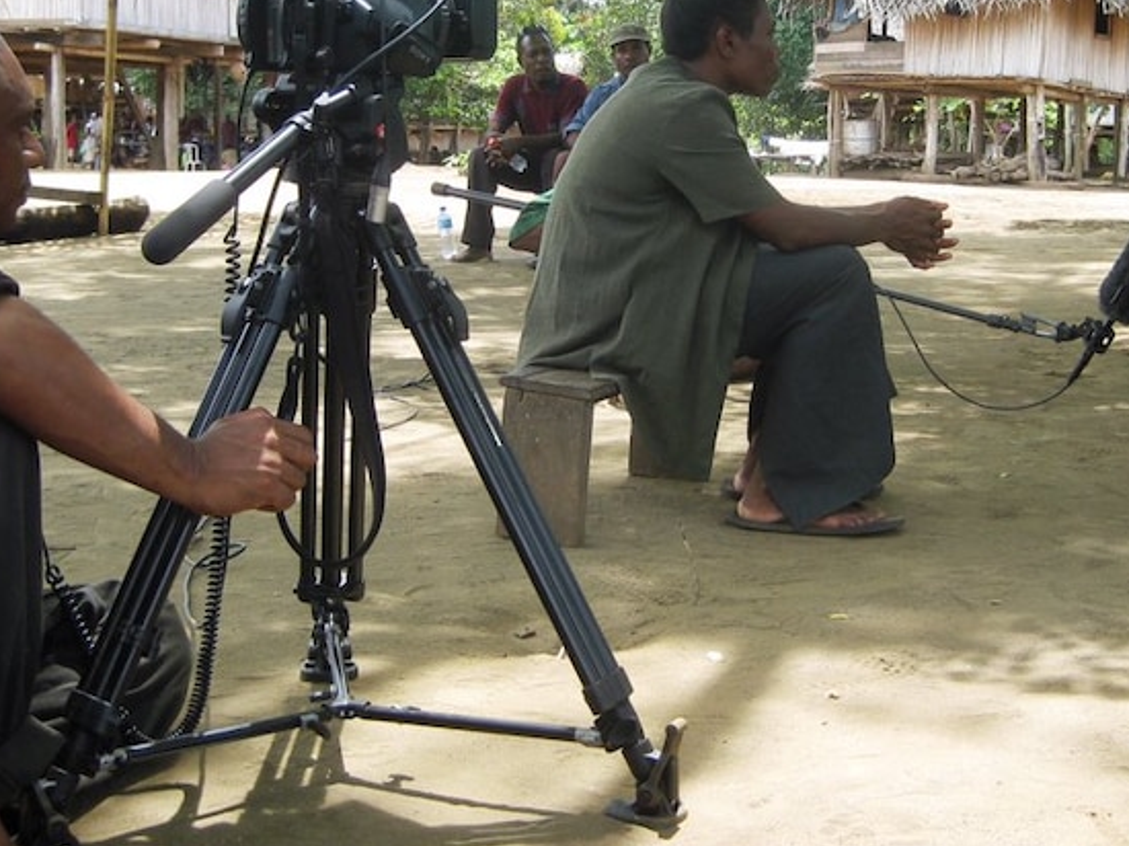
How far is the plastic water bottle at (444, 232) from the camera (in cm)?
1107.0
